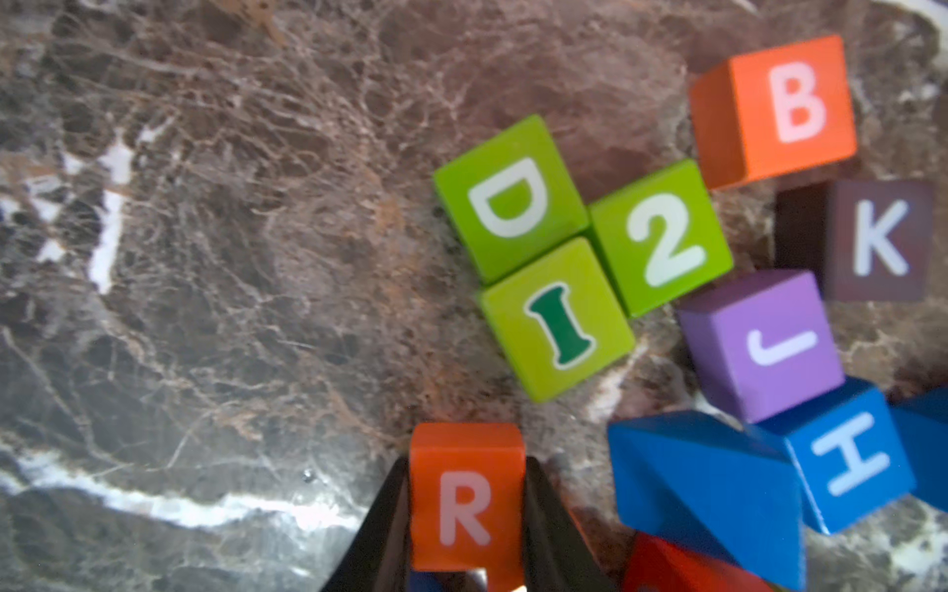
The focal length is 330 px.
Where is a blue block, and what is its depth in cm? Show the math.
Position in the image: (706, 486)
Opposite edges: (690, 548), (736, 431)
Size in pixels = sqrt((736 - 690)^2 + (548 - 431)^2) = 126 px
True size ≈ 3.2 cm
Depth = focal length * true size / size in pixels = 330 * 3.2 / 126 = 8.4 cm
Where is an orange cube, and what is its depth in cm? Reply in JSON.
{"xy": [465, 459], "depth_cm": 8.3}
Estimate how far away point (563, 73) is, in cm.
9.6
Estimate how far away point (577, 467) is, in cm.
10.0
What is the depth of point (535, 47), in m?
0.095
